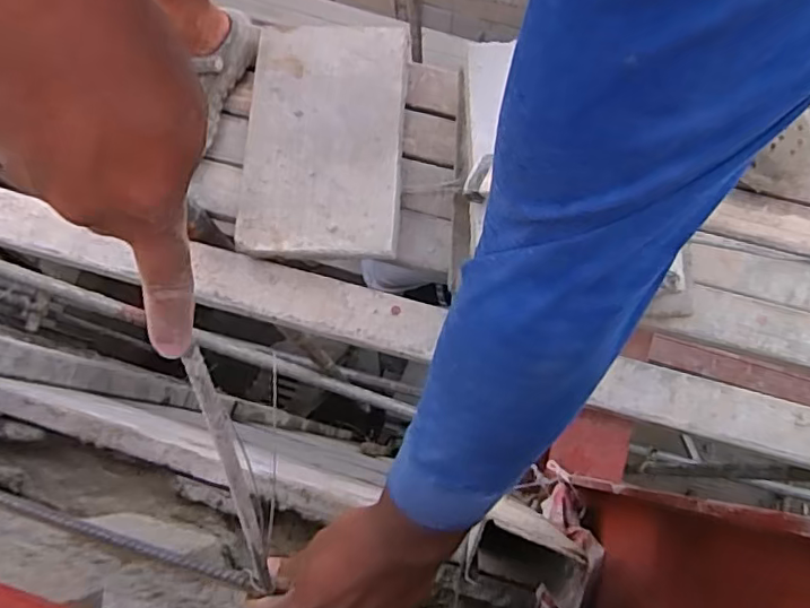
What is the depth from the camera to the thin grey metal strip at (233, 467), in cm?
39.7
